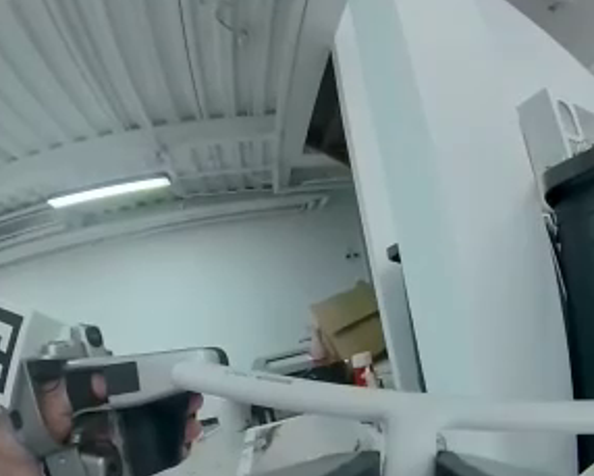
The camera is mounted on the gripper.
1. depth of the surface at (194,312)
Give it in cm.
That's 399.9 centimetres.
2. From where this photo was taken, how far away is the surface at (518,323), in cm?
That's 43.3 centimetres.
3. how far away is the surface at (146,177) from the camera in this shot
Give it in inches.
Approximately 121.9 inches.
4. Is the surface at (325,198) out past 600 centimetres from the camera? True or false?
false
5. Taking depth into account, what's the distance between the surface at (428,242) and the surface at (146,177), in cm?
About 311.5 centimetres apart.
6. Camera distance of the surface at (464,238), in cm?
About 46.0 centimetres.
